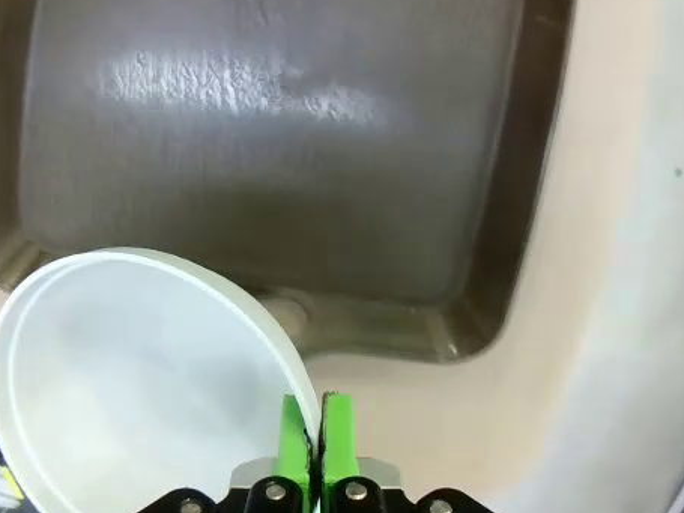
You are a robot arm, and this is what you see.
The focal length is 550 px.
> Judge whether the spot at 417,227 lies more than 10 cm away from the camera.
Yes
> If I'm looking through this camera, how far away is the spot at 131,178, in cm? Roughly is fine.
About 26 cm from the camera.
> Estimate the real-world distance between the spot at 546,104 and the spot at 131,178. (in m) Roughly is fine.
Looks like 0.21 m.
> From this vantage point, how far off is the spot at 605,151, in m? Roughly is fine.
About 0.28 m from the camera.
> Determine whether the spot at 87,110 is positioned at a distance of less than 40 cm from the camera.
Yes
